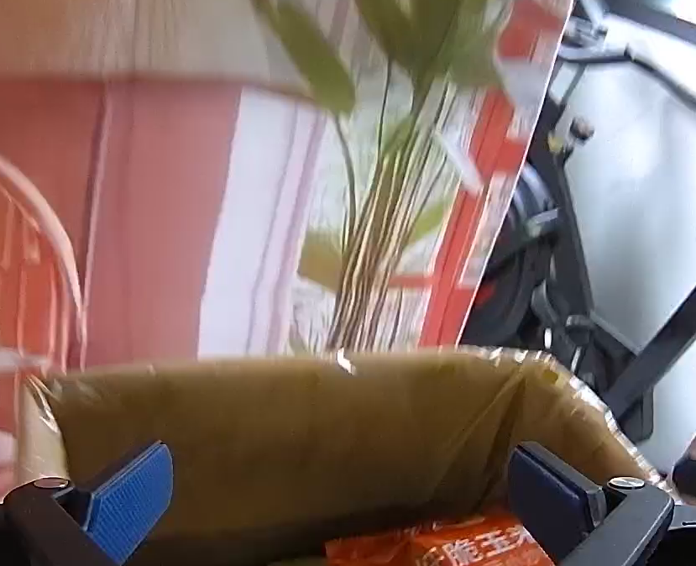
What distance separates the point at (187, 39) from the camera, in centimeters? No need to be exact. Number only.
38
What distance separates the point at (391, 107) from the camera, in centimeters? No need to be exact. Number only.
53
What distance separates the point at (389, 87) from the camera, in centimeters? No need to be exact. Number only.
52
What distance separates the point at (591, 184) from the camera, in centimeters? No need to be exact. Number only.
151
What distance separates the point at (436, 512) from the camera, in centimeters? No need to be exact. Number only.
37
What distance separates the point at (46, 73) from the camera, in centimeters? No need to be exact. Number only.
33
